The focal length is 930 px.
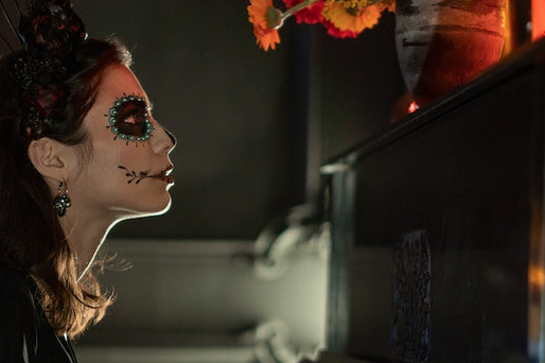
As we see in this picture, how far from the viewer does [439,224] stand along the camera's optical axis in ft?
4.57

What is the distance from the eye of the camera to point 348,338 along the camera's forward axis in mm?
1930

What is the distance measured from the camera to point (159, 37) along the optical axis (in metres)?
3.06

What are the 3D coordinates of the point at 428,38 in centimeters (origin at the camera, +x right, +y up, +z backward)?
(24, 23, -150)

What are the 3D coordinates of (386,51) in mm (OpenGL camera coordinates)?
(380, 438, -3187)

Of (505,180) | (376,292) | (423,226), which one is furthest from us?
(376,292)

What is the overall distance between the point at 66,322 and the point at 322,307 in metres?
1.62

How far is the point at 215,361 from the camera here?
9.83 ft

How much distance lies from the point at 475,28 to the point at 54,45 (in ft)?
2.29

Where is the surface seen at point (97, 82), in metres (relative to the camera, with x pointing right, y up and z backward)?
(-0.31, 0.18, -1.64)

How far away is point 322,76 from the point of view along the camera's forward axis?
314 centimetres

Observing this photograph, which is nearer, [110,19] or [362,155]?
[362,155]

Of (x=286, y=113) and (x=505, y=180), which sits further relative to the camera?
(x=286, y=113)

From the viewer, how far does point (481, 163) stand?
1.24 meters

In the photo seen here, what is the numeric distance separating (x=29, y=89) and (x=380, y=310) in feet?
2.44

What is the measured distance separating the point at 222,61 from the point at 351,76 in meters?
0.44

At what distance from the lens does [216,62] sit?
3089 mm

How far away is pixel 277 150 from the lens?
3.12 m

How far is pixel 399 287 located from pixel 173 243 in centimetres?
151

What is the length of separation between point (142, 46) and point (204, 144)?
39 cm

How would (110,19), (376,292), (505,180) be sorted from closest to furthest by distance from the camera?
(505,180) → (376,292) → (110,19)

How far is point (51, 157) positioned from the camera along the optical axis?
63.8 inches
